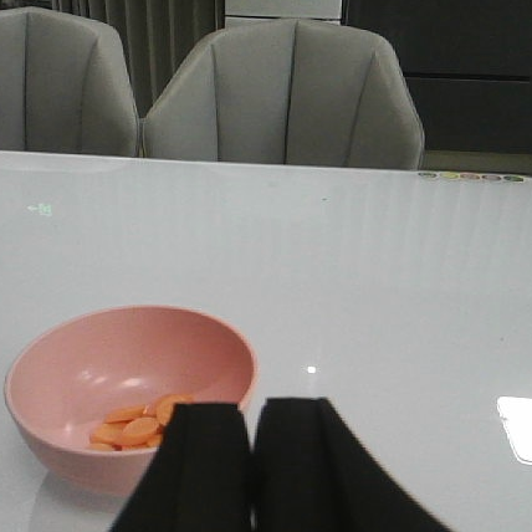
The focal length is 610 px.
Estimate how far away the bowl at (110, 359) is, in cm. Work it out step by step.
Actual size ≈ 13.3 cm
Opposite edges: (33, 452), (215, 318)
Apparent size = √((215 − 33)² + (452 − 318)²) = 226 px
Distance from the camera = focal length × actual size ÷ apparent size = 610 × 13.3 ÷ 226 = 35.9 cm
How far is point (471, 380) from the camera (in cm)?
41.4
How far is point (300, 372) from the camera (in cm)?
41.9
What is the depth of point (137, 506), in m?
0.083
